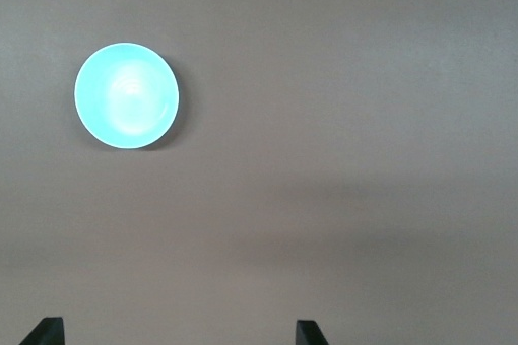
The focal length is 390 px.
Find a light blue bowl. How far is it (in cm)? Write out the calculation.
Pixel: (127, 87)
Edge pixels: (89, 58), (164, 133)
Size in the image = sqrt((164 - 89)^2 + (133 - 58)^2) = 106 px
Actual size ≈ 12.2 cm
Distance = focal length * actual size / size in the image = 390 * 12.2 / 106 = 44.9 cm
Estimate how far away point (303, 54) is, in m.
0.487
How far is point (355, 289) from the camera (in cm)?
54.3
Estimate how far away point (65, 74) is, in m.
0.488
